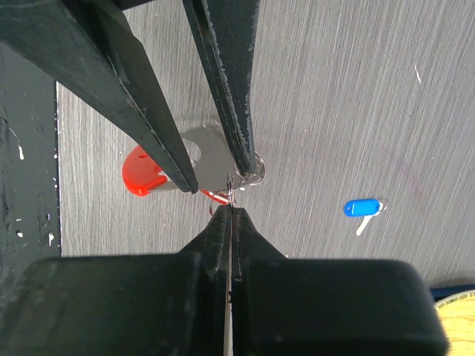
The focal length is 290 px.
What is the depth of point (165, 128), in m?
0.105
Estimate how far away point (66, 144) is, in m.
0.278
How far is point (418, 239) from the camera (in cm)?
41.3
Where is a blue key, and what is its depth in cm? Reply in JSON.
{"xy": [365, 207], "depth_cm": 37.0}
